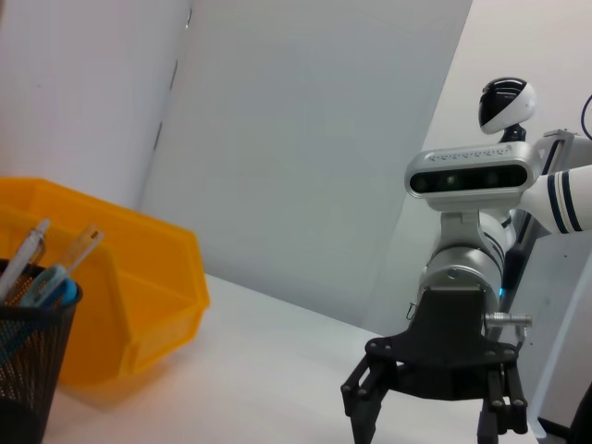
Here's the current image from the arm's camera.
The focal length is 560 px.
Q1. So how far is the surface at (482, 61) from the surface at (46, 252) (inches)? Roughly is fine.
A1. 83

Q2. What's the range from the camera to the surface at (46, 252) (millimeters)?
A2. 422

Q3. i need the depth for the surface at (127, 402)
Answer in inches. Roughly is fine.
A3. 17

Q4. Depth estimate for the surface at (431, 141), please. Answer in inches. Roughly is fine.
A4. 89

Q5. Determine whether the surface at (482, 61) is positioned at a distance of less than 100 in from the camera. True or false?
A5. true

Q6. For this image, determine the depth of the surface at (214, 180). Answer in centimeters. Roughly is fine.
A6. 87

